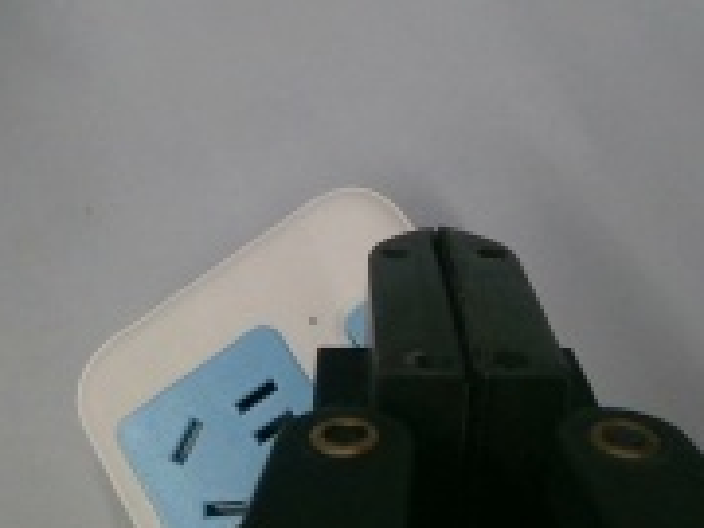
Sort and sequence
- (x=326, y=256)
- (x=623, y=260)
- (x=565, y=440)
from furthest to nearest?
1. (x=623, y=260)
2. (x=326, y=256)
3. (x=565, y=440)

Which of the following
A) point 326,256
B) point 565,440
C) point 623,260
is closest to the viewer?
point 565,440

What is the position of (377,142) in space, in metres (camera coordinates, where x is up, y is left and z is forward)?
(0.028, -0.006, 0.195)

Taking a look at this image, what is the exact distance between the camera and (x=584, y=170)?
0.610 ft

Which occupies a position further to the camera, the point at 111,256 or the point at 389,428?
the point at 111,256

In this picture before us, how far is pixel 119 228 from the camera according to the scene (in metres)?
0.198

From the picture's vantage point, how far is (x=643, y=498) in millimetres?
63

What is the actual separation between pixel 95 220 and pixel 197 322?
57 millimetres

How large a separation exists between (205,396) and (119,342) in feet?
0.067

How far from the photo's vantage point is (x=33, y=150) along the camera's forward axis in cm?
20.8

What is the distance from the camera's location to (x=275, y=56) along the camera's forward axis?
0.206 meters

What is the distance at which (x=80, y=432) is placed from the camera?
185 millimetres

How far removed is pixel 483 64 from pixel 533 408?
5.40 inches

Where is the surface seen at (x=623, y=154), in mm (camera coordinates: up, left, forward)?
(24, -59, 186)

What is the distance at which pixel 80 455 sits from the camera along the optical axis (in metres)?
0.184

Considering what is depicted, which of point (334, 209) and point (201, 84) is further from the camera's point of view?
point (201, 84)

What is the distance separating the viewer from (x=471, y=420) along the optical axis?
7.5 cm

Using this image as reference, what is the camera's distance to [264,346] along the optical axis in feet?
0.505

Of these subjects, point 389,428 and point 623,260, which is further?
point 623,260

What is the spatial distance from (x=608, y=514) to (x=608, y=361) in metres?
0.118

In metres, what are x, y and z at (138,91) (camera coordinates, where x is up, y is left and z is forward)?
(0.043, 0.053, 0.208)

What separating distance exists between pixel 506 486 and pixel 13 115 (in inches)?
7.01

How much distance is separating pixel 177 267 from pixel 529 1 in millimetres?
104
